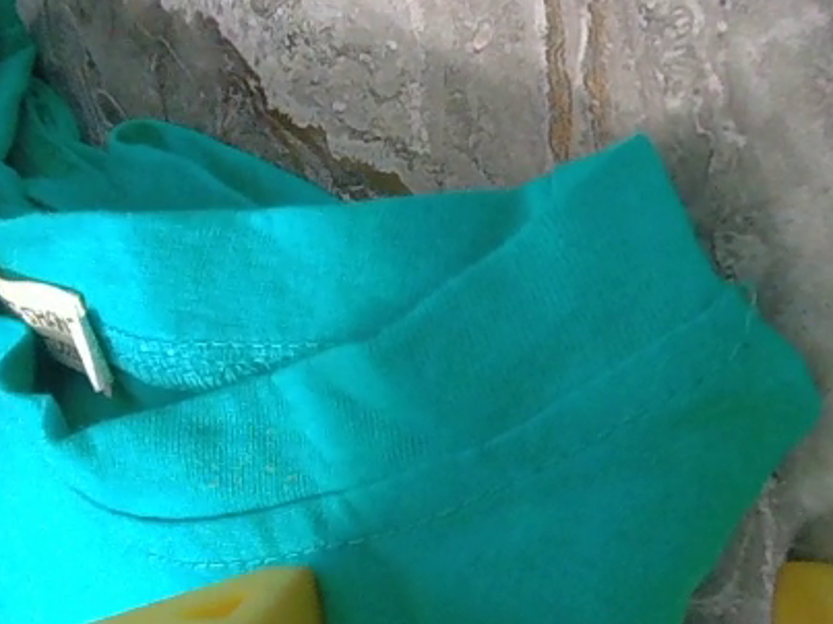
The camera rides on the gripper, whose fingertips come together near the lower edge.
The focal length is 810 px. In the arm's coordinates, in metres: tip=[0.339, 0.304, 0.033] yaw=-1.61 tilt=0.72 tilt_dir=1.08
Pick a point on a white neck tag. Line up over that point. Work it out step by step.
White neck tag: at (73, 337)
Where the gripper would land: (549, 599)
Error right in the image ≈ -0.071 m
Error up in the image ≈ 0.026 m
Image right, in the arm's axes = (cos(yaw), sin(yaw)) = (cos(-1.61), sin(-1.61)) = (-0.039, -0.999)
Image up, in the arm's axes = (-sin(yaw), cos(yaw)) = (0.999, -0.039)
Move = error right * image right + error up * image up = -0.071 * (-0.039, -0.999) + 0.026 * (0.999, -0.039) = (0.029, 0.070) m
New position = tip + move = (0.339, 0.304) + (0.029, 0.070) = (0.368, 0.374) m
Length of the move = sqrt(0.029^2 + 0.070^2) = 0.076 m
Already lined up (within 0.02 m)? 0.076 >= 0.02, so no
